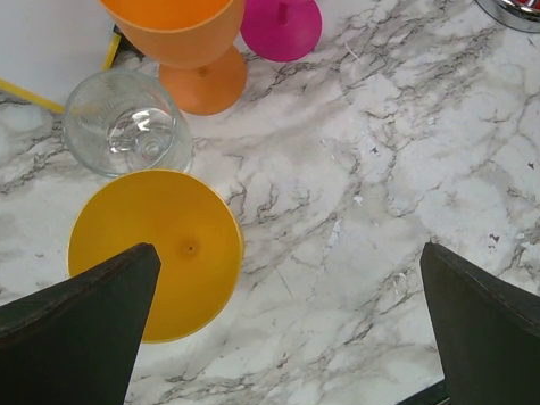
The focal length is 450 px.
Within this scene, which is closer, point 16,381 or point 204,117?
point 16,381

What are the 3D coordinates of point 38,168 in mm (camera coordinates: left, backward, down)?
(193, -387, -28)

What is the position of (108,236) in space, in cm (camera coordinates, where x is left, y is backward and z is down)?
(8.4, -24.1, 1.7)

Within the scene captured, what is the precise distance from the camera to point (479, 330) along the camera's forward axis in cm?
9.7

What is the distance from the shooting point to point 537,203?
398 mm

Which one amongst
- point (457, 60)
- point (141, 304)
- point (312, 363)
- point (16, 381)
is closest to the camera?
point (16, 381)

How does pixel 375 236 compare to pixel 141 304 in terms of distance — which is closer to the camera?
pixel 141 304

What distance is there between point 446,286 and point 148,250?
0.09 metres

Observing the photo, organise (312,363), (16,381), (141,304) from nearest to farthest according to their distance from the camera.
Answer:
(16,381) → (141,304) → (312,363)

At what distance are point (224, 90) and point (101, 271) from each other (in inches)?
11.72

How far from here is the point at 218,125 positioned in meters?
0.40

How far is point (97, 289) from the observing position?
11.0 cm

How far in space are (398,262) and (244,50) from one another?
0.768 ft

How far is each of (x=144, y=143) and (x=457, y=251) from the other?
281mm

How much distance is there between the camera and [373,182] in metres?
0.40

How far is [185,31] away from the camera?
231mm

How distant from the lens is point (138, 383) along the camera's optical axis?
0.38 meters

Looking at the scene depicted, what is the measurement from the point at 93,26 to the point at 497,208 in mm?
378

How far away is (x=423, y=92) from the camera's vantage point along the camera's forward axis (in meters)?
0.40

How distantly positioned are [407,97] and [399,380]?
254 mm

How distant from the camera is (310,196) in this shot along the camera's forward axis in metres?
0.39

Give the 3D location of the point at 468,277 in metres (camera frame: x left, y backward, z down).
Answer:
(-0.049, -0.106, 0.018)

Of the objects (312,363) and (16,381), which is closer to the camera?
(16,381)
